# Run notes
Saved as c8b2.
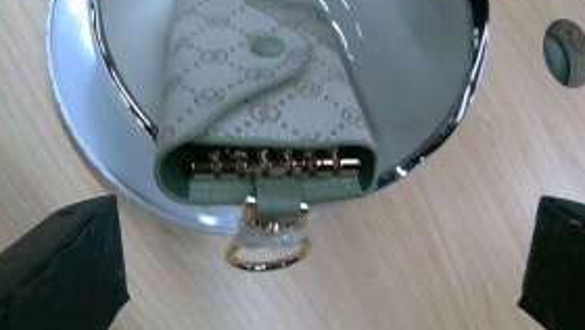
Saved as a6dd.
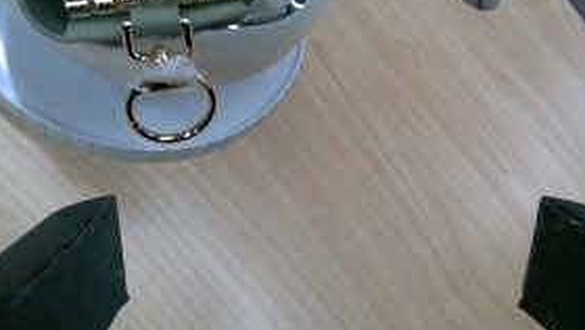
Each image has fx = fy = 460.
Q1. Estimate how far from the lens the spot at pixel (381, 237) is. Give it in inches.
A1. Roughly 9.5 inches

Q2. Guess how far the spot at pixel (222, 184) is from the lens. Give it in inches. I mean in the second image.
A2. Roughly 8.5 inches

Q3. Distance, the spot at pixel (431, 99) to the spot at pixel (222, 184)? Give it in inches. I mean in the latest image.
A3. Roughly 5.8 inches

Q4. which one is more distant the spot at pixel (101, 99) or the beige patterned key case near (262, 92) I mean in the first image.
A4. The spot at pixel (101, 99)

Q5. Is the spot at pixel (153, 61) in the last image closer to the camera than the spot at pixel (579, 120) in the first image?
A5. Yep

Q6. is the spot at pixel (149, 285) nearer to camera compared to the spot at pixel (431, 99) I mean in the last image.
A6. Yep

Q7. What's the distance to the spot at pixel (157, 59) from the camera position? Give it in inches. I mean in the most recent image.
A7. Roughly 5.0 inches

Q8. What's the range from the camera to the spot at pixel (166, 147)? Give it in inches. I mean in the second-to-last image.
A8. Roughly 4.5 inches

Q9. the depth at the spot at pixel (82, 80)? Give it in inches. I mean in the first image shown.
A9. Roughly 7.4 inches

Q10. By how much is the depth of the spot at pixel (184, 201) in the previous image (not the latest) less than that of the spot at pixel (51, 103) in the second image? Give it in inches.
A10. 2.2 inches

